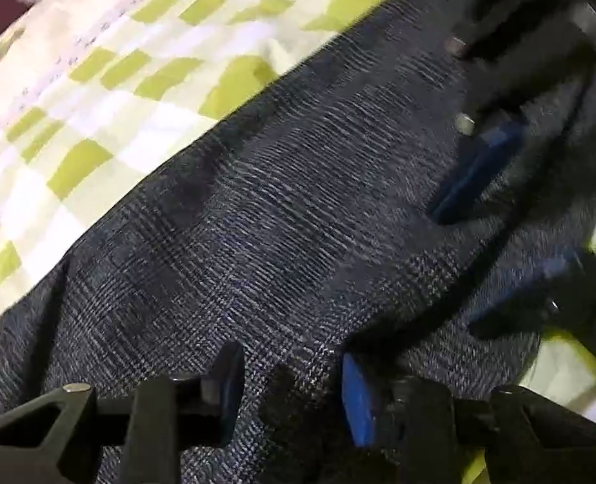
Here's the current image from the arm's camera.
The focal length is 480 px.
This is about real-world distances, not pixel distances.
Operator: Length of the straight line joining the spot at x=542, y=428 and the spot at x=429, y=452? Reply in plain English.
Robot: Estimated: 2.5 cm.
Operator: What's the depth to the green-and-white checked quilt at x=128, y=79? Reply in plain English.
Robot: Its depth is about 42.7 cm.
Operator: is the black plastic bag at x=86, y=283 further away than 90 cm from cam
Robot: I can't see the black plastic bag here.
